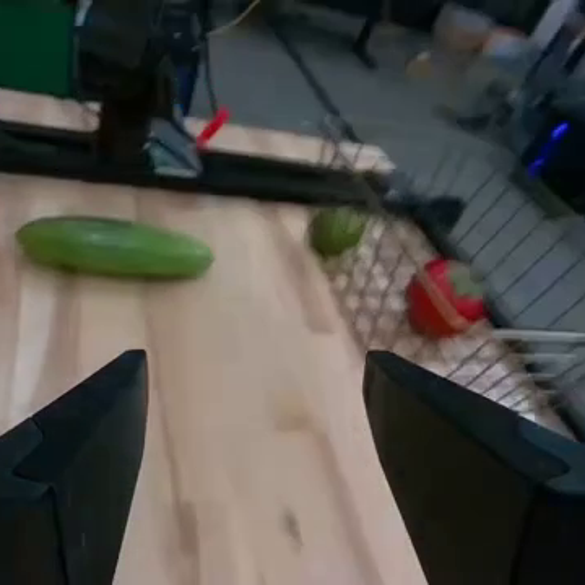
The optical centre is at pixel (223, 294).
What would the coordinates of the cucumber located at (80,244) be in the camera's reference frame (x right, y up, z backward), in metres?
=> (-0.113, 0.035, -0.426)
